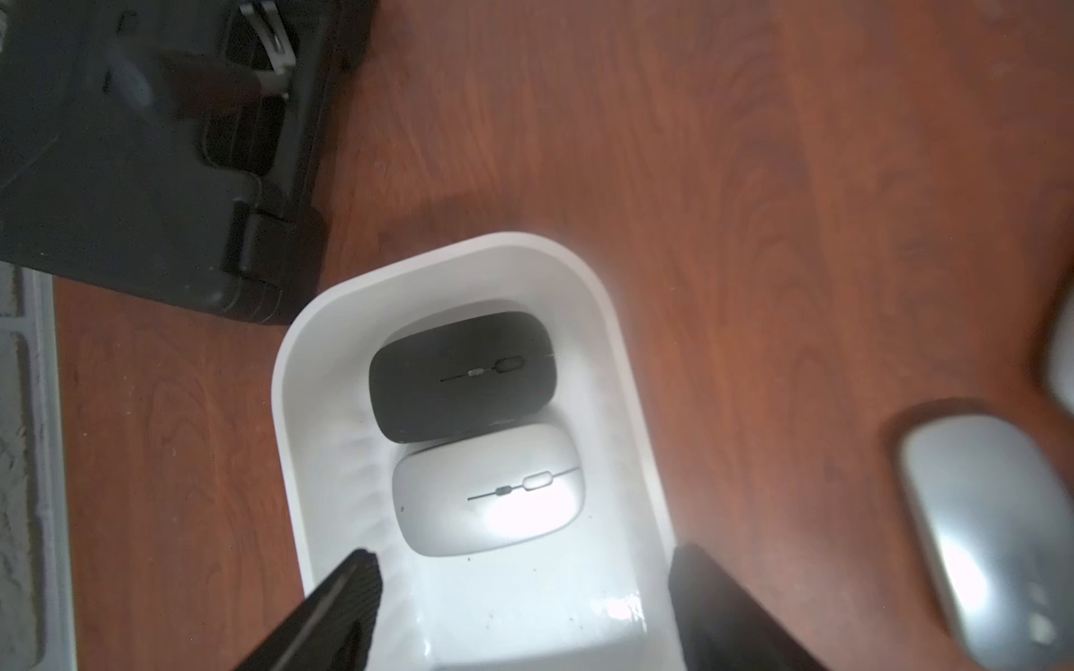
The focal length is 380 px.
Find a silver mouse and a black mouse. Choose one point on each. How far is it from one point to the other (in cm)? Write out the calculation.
Silver mouse: pixel (483, 492), depth ≈ 19.8 cm
Black mouse: pixel (460, 378), depth ≈ 20.5 cm
Offset in the image plane ≈ 5.7 cm
Depth offset = 20.5 - 19.8 = 0.7 cm
Total distance = √(offset in the image plane² + depth offset²) = √(5.7² + 0.7²) = 5.7 cm
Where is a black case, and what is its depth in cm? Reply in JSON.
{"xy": [136, 206], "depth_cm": 19.7}
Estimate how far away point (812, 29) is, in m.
0.21
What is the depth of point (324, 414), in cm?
19.9
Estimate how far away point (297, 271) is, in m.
0.23
